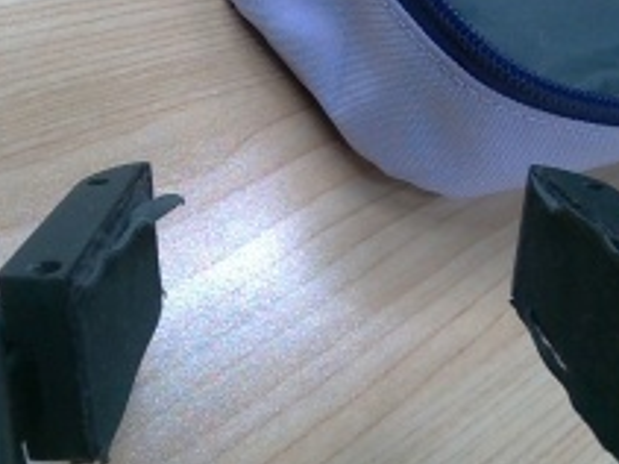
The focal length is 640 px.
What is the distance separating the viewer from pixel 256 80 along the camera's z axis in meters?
0.163

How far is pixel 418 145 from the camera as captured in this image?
14.1cm

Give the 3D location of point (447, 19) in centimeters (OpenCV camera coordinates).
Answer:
(2.7, -4.2, 12.4)

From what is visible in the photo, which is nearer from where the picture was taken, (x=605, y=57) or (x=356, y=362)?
(x=356, y=362)

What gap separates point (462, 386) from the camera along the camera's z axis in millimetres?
140

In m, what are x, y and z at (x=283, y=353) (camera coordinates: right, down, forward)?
(-0.005, 0.025, 0.130)

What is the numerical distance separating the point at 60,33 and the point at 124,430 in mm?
95

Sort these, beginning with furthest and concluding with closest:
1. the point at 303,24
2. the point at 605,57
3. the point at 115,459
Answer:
the point at 605,57
the point at 303,24
the point at 115,459

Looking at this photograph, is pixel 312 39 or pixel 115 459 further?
pixel 312 39

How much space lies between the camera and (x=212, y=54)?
163mm

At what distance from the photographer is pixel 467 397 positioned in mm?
139

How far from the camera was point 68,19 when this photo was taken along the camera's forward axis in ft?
0.505

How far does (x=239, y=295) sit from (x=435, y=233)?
5.4cm

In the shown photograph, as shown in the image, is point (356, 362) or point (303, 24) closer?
point (356, 362)

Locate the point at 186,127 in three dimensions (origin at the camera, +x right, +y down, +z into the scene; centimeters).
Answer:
(-2.9, -2.5, 15.0)

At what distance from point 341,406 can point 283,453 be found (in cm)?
1.6

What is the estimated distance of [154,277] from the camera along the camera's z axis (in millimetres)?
95

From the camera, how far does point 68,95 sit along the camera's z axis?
144 mm

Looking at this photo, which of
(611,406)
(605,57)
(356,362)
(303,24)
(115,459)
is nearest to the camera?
(611,406)

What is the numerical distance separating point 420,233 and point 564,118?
4.3 cm

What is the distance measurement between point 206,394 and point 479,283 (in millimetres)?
72

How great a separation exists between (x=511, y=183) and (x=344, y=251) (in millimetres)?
43

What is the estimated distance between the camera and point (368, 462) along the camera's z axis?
4.93 inches
